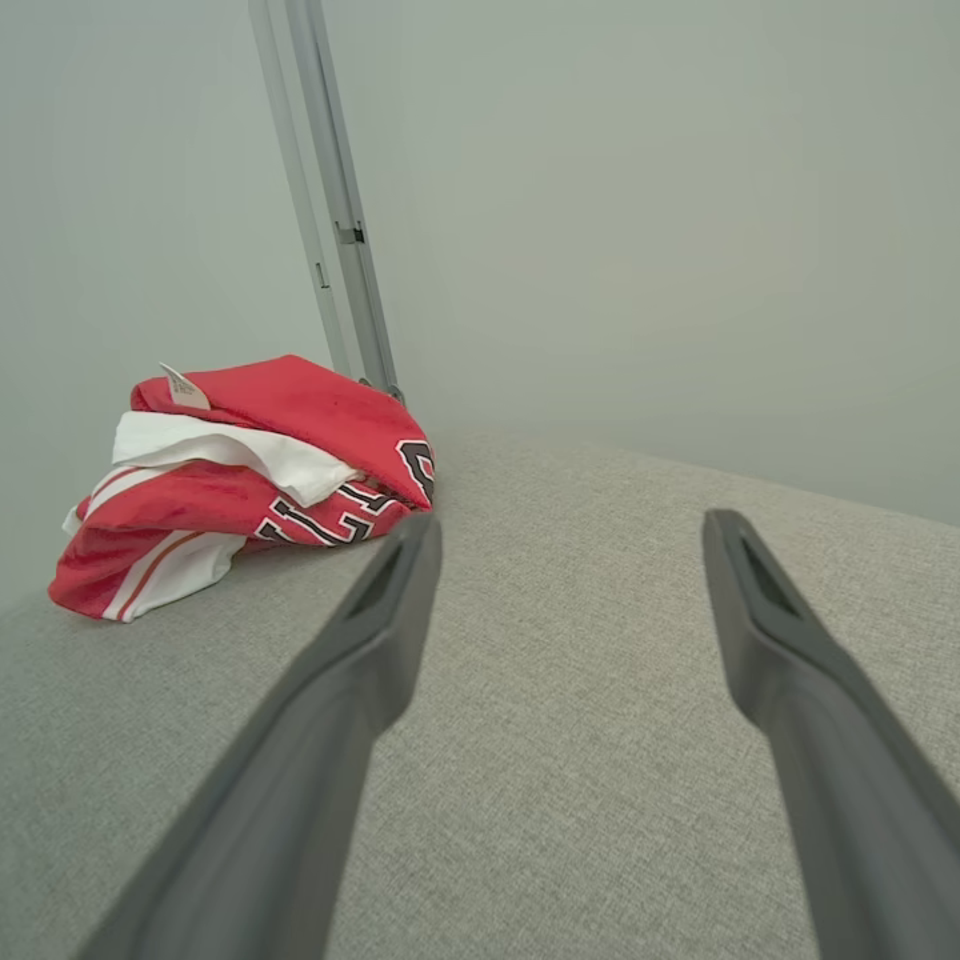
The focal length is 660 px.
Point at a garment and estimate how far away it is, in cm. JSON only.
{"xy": [240, 486], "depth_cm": 39.3}
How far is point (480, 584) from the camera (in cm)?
36.9
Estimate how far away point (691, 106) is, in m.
0.655
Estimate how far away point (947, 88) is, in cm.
52.6
